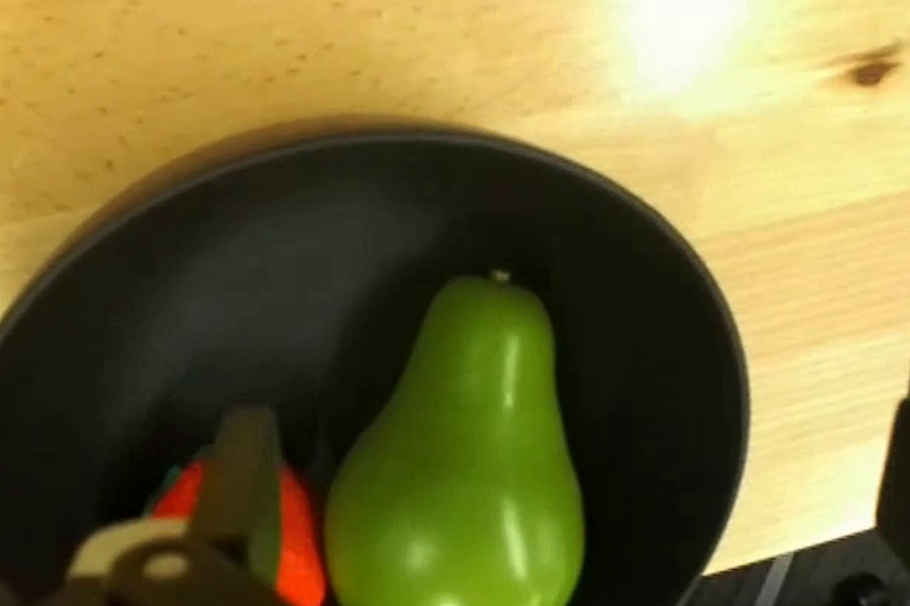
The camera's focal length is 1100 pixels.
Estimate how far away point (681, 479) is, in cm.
29.5
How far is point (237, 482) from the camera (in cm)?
13.1
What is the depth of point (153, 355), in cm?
28.7
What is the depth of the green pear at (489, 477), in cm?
29.7
